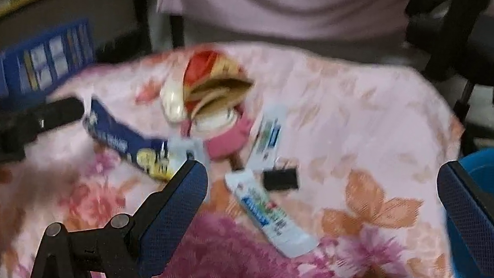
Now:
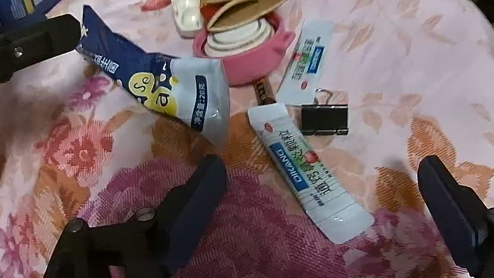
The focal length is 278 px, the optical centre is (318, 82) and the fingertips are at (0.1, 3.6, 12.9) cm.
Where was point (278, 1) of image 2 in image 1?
[241, 95]
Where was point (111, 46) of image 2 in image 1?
[119, 131]
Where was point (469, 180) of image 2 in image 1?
[398, 212]
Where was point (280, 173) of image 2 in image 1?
[250, 217]
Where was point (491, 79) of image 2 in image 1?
[419, 132]
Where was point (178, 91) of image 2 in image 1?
[174, 163]
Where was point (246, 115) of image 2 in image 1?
[224, 179]
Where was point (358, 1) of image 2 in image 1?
[307, 86]
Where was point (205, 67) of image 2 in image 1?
[192, 145]
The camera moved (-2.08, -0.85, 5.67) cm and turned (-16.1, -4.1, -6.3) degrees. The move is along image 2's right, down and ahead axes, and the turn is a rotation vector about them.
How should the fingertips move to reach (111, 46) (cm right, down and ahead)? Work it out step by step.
Same point in image 1: (119, 131)
Lens distortion: too large to triangulate
Depth ≈ 13.3 cm
Right of the camera ≈ -12.6 cm
Down from the camera ≈ -2.2 cm
From the fingertips = (right, down, depth) - fingertips = (-12.6, -2.2, 13.3) - (0.1, 3.6, 12.9) = (-12.7, -5.8, 0.4) cm
Would closing now pinch that exact spot? no
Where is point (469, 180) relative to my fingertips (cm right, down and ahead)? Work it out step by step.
Same point in image 1: (398, 212)
Lens distortion: too large to triangulate
Depth ≈ 12.4 cm
Right of the camera ≈ 8.0 cm
Down from the camera ≈ 5.2 cm
From the fingertips = (right, down, depth) - fingertips = (8.0, 5.2, 12.4) - (0.1, 3.6, 12.9) = (7.9, 1.6, -0.5) cm
Would closing now pinch that exact spot? no
